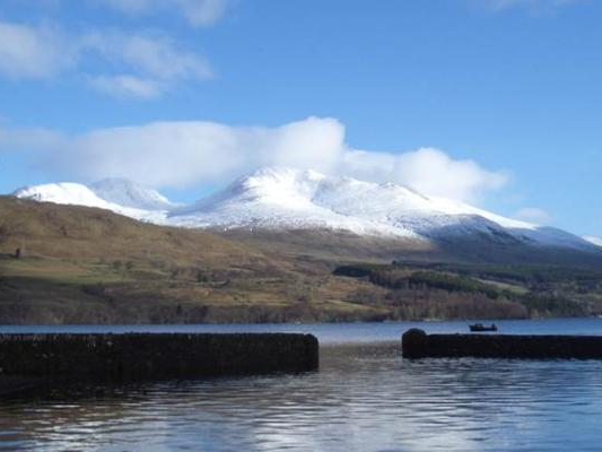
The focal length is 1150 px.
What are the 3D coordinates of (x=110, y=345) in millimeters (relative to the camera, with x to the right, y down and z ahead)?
(-7376, 4613, 45065)

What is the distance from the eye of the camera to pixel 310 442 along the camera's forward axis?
22083 mm

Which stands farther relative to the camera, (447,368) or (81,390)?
(447,368)

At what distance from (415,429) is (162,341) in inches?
956

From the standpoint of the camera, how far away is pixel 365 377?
4259cm

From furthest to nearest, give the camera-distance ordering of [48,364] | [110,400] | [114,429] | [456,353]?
1. [456,353]
2. [48,364]
3. [110,400]
4. [114,429]

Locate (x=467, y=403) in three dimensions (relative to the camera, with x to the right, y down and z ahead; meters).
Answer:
(4.34, 4.65, 29.93)

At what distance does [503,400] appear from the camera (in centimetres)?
3084

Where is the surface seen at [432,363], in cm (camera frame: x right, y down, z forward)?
(604, 633, 5292)

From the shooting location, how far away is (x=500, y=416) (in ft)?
87.3

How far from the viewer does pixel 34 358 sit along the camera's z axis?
1679 inches

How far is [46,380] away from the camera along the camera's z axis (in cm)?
3972

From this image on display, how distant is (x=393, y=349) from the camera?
76.3 metres

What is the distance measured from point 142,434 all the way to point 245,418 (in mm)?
3686

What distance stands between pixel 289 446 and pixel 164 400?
1136 cm

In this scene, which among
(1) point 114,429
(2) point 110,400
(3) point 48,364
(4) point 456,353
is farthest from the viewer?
(4) point 456,353

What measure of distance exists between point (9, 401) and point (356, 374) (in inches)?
661

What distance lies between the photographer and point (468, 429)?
937 inches

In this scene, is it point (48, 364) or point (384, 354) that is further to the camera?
point (384, 354)

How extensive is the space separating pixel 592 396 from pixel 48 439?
51.5 feet

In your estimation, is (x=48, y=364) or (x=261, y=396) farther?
(x=48, y=364)

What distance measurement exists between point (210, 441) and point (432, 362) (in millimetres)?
32930

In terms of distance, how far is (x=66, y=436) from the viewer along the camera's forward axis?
2343 cm
